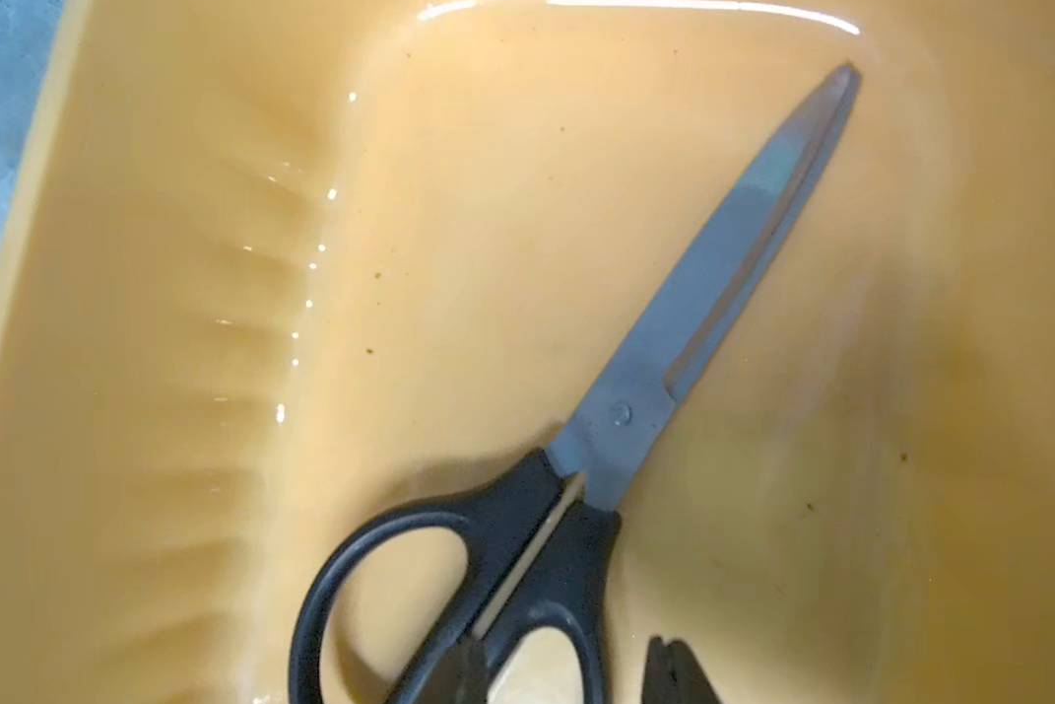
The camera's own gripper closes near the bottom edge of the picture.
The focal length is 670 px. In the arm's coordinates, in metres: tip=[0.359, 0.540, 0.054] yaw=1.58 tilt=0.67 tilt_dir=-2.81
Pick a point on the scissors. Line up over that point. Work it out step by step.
Scissors: pixel (538, 527)
Where the gripper would land: (598, 610)
Gap right in the image ~ -0.012 m
Gap up in the image ~ 0.014 m
Image right, in the arm's axes = (cos(yaw), sin(yaw)) = (cos(1.58), sin(1.58)) = (-0.009, 1.000)
Image up, in the arm's axes = (-sin(yaw), cos(yaw)) = (-1.000, -0.009)
Move = gap right * image right + gap up * image up = -0.012 * (-0.009, 1.000) + 0.014 * (-1.000, -0.009) = (-0.014, -0.012) m
New position = tip + move = (0.359, 0.540) + (-0.014, -0.012) = (0.345, 0.528) m
Distance to move = sqrt((-0.014)**2 + (-0.012)**2) = 0.018 m
Lined up to begin with (within 0.02 m)? 0.018 < 0.02, so yes
